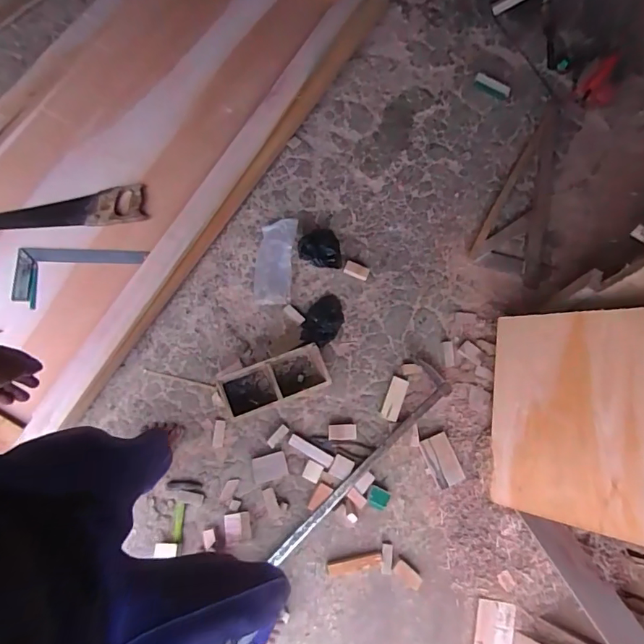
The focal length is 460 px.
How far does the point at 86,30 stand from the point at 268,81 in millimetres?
602

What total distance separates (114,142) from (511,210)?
131.6cm

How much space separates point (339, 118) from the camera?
1621 mm

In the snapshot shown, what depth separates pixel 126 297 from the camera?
1319 millimetres

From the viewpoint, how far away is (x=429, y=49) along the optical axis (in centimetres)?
174.0

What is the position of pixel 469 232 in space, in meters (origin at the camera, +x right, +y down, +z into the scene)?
(0.504, -0.305, 1.572)

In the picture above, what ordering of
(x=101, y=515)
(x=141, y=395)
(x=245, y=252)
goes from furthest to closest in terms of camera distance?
(x=245, y=252) → (x=141, y=395) → (x=101, y=515)

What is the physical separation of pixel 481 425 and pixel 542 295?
462 mm

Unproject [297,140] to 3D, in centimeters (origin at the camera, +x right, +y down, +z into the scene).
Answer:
(-8.5, -62.0, 157.0)

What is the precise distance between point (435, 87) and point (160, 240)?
115.2cm

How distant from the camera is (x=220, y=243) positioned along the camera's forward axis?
1.438 metres

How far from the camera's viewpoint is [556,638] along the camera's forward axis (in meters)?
1.152

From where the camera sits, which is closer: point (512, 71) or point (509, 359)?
point (509, 359)

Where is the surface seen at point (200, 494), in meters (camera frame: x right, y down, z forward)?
(-0.330, 0.470, 1.257)

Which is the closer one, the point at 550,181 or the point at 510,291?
the point at 510,291

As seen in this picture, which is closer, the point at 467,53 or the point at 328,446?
the point at 328,446

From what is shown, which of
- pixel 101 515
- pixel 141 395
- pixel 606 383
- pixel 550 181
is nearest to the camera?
pixel 101 515

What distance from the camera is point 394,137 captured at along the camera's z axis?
5.370 feet

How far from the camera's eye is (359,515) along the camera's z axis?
1.286 meters

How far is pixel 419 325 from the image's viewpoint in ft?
4.751

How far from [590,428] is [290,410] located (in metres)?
0.784

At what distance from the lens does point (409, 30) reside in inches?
68.27

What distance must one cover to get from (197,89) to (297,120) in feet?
1.094
